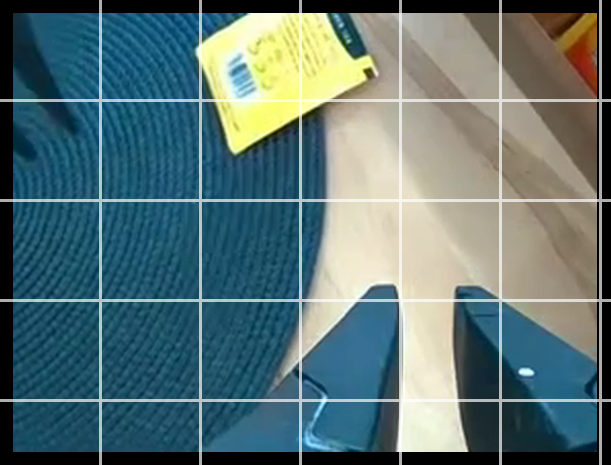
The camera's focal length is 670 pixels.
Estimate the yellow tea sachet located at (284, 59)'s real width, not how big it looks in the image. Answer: 7.4 cm.
